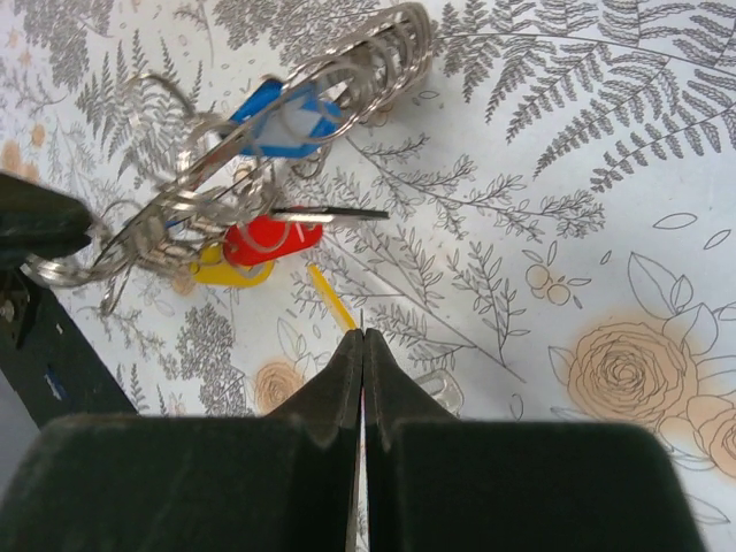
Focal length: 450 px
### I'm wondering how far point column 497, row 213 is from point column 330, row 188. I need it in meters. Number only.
0.086

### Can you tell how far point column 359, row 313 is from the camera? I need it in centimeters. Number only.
22.3

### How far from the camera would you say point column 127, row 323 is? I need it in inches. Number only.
12.9

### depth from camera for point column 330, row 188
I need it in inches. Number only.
9.0

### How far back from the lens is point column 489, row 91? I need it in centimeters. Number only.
18.4

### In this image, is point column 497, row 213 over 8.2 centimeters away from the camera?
Yes

